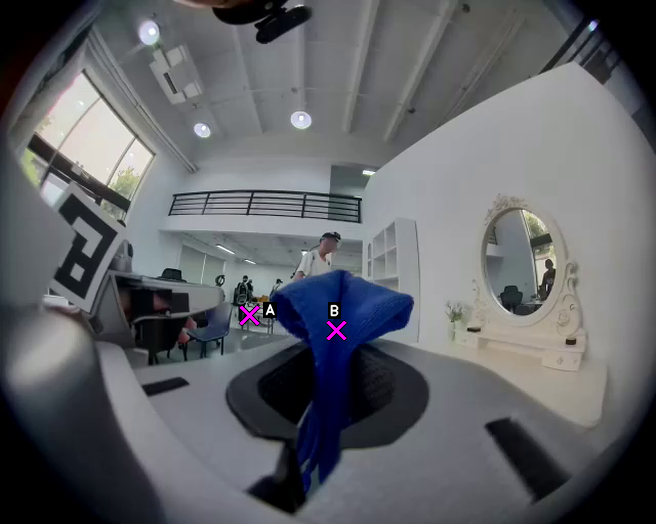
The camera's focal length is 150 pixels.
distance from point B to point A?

About 4.07m

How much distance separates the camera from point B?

About 0.09m

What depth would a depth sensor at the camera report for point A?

About 3.37m

